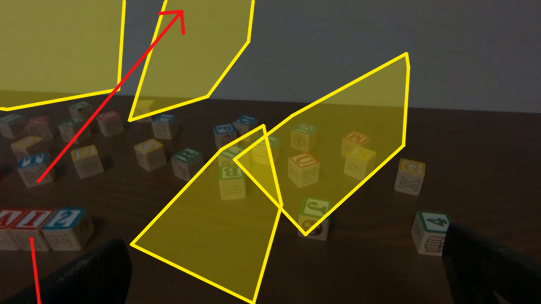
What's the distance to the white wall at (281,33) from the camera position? Around 55.7 cm.
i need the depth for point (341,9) Around 52.0 cm.
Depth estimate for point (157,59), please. Around 62.0 cm.
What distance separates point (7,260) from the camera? Around 30.6 cm.
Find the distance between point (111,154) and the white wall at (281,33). Around 35.0 cm.
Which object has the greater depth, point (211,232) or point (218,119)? Point (218,119).
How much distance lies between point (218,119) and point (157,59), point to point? Around 19.1 cm.
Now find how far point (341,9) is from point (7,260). Around 55.8 cm.
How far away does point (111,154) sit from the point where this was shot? Around 47.0 cm.
